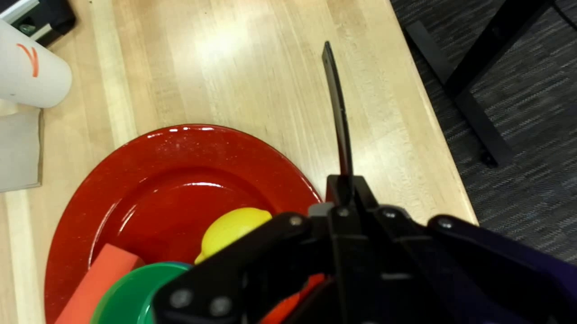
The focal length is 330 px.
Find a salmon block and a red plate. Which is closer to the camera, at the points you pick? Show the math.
Salmon block: pixel (96, 283), depth ≈ 26.0 cm
Red plate: pixel (202, 150), depth ≈ 29.5 cm
Comparison: 26.0 < 29.5
Closer: salmon block
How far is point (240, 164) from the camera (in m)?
0.294
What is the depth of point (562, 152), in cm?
122.3
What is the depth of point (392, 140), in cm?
27.8
